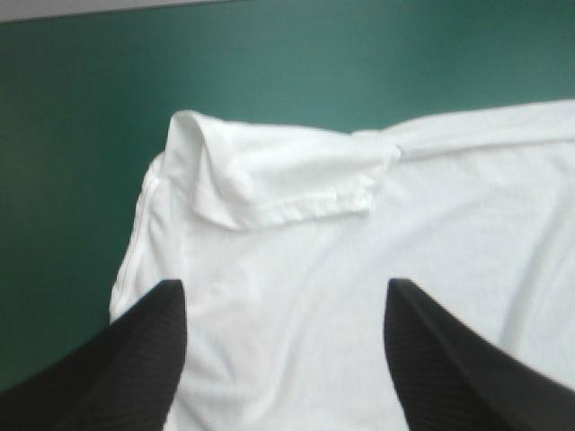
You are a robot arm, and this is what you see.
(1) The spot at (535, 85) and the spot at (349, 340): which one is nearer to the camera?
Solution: The spot at (349, 340)
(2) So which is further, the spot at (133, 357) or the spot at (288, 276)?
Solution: The spot at (288, 276)
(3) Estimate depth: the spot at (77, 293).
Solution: Around 318 mm
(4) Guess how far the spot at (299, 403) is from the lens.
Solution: Around 302 mm
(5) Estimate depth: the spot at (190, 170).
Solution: Around 341 mm
